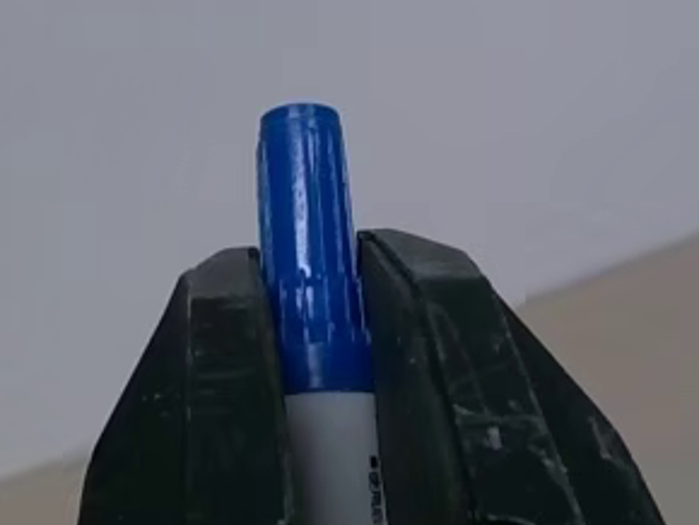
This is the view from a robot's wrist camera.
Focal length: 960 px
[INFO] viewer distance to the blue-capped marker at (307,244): 94mm.
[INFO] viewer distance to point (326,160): 100mm.
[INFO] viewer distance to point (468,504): 64mm.
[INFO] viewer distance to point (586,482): 67mm.
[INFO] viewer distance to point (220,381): 73mm.
